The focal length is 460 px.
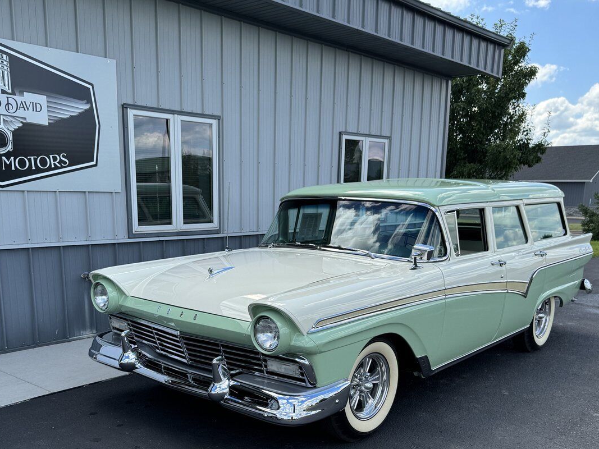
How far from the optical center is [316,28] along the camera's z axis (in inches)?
257

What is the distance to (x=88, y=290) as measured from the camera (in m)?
4.90

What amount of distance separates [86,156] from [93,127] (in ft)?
1.09

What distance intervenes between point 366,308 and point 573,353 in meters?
3.34

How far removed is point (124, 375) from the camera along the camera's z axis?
13.0ft

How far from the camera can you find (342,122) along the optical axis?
7.59 m

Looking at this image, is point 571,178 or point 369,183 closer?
point 369,183

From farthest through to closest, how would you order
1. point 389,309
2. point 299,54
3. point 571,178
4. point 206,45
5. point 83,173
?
1. point 571,178
2. point 299,54
3. point 206,45
4. point 83,173
5. point 389,309

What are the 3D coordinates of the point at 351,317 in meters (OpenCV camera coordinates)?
(0.29, 0.54, 2.71)

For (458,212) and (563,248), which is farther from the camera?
(563,248)

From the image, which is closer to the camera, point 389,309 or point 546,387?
point 389,309

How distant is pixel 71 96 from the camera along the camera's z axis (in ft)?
15.1

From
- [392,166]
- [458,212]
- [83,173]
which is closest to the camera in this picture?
[458,212]

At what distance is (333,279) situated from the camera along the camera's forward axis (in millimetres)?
2989

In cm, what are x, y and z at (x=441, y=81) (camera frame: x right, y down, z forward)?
(278, -283, 944)

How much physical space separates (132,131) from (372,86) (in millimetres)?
4454

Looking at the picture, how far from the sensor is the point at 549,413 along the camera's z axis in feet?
11.8

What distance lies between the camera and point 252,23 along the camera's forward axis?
6076 millimetres

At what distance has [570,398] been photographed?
3864mm

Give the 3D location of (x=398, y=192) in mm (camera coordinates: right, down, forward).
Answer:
(768, -249, 3707)

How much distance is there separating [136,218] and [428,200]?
3.28 m

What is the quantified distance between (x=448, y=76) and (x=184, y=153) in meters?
6.13

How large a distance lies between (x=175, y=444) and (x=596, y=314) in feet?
20.0
